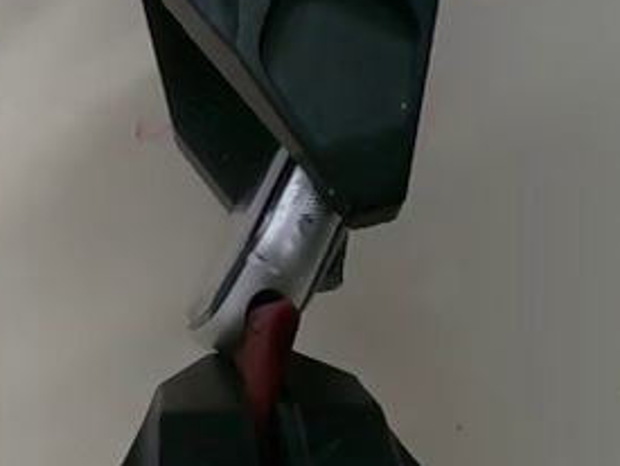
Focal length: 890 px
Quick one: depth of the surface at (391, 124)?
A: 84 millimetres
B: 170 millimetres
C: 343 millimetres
A
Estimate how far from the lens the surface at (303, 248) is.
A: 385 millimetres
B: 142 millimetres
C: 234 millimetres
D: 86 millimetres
D
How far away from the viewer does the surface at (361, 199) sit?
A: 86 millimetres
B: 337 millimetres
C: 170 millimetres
A
